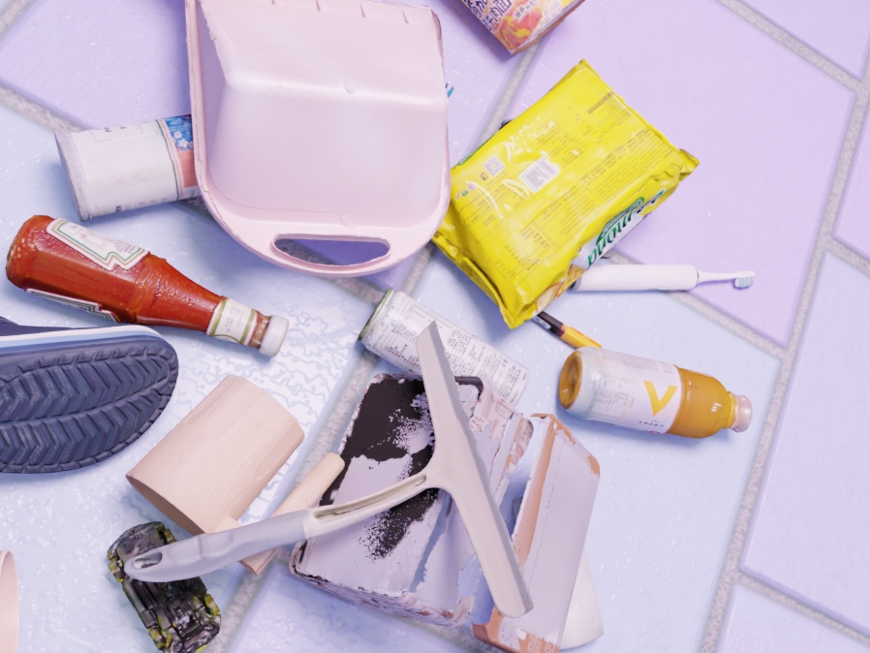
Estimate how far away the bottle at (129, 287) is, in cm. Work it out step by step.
Endpoints: (11, 242), (286, 335)
Physical size ≈ 23.0 cm
Size in the image = √((286 - 11)² + (335 - 242)²) = 290 px
Focal length ≈ 890 px
Distance from the camera = focal length × physical size / size in the image = 890 × 23.0 / 290 = 70.6 cm
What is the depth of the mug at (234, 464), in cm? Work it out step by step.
Endpoints: (176, 525), (290, 412)
Physical size ≈ 12.0 cm
Size in the image = √((290 - 176)² + (525 - 412)²) = 161 px
Distance from the camera = focal length × physical size / size in the image = 890 × 12.0 / 161 = 66.3 cm
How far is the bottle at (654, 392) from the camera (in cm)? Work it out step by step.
Endpoints: (559, 377), (751, 417)
Physical size ≈ 18.7 cm
Size in the image = √((751 - 559)² + (417 - 377)²) = 196 px
Distance from the camera = focal length × physical size / size in the image = 890 × 18.7 / 196 = 84.9 cm
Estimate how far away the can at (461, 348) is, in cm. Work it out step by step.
Endpoints: (372, 313), (518, 401)
Physical size ≈ 15.0 cm
Size in the image = √((518 - 372)² + (401 - 313)²) = 170 px
Distance from the camera = focal length × physical size / size in the image = 890 × 15.0 / 170 = 78.5 cm
